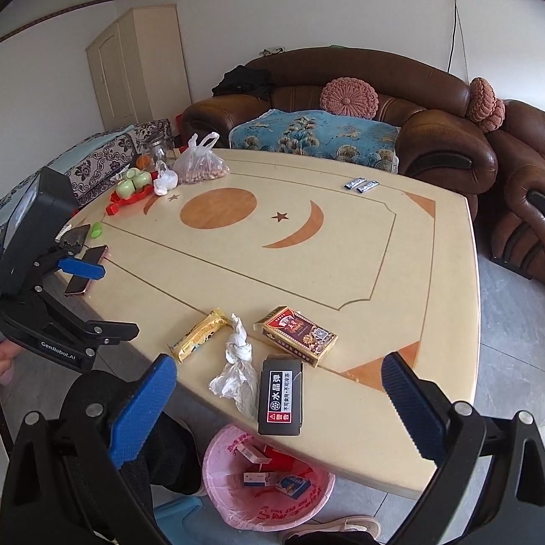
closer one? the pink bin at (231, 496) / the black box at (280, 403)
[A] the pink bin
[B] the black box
B
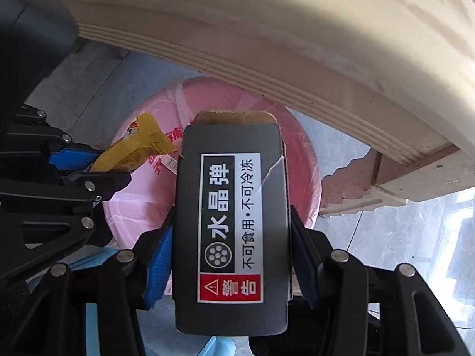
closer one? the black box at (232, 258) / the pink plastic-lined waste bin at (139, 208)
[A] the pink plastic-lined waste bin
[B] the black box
B
